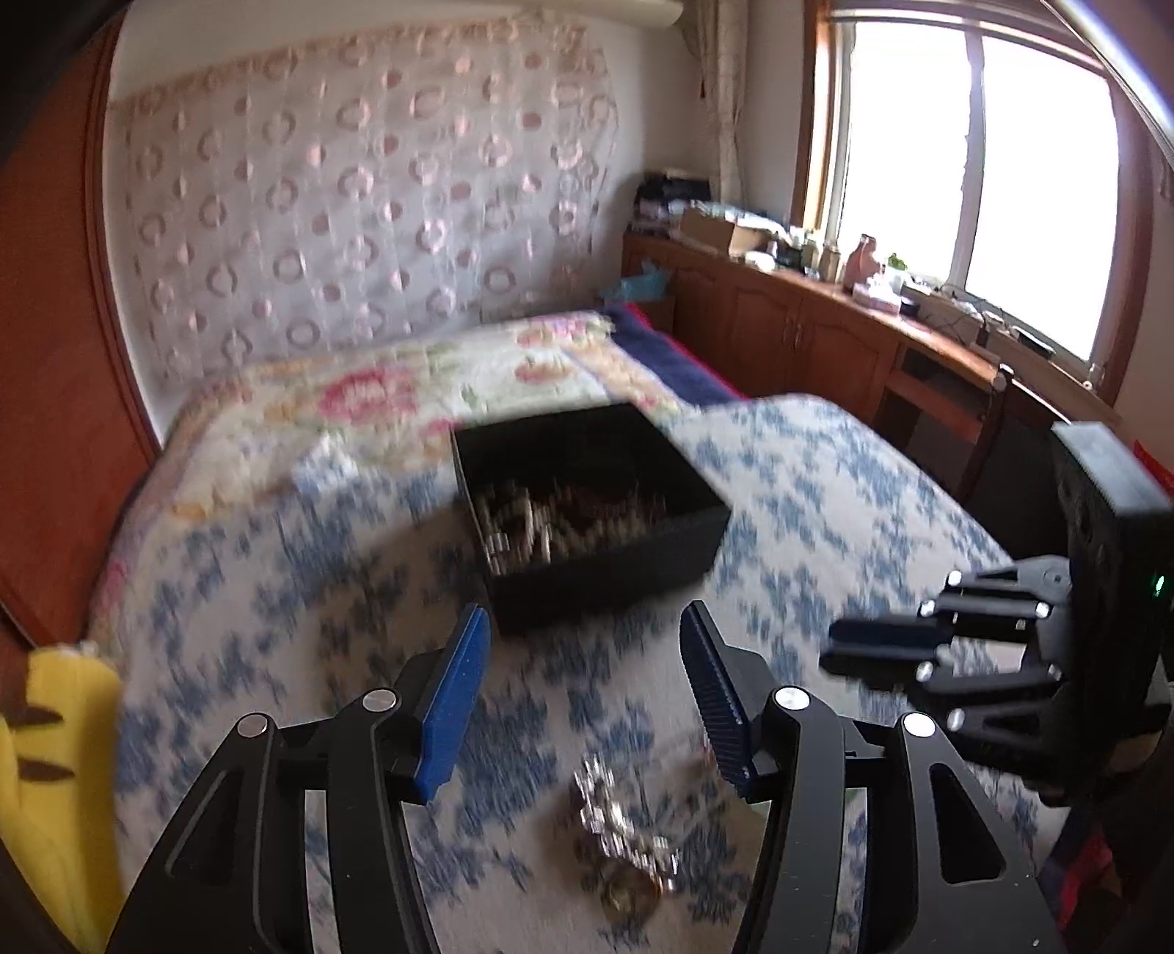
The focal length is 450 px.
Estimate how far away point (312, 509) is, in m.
0.28
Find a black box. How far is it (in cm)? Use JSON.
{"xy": [609, 445], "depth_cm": 32.1}
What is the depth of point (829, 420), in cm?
43.0
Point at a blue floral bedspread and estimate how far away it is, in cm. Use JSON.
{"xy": [291, 604], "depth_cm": 22.5}
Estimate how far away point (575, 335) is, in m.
1.32
